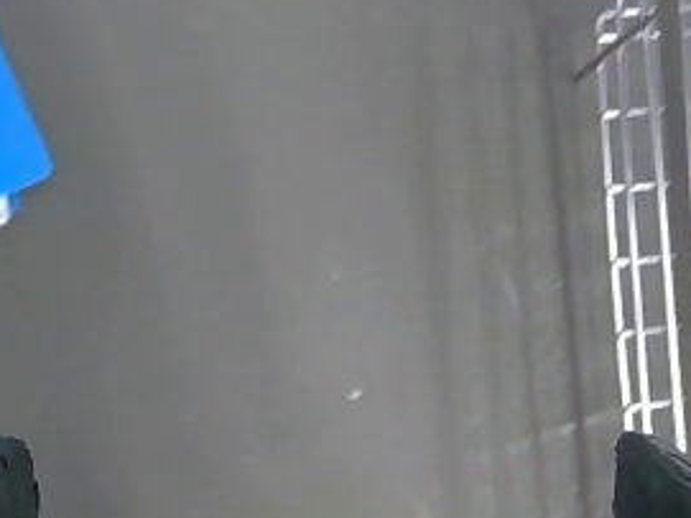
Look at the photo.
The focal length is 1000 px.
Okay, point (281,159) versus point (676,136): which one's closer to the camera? point (676,136)
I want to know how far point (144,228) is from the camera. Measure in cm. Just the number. 39.3
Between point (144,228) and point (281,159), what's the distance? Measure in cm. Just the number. 6.2
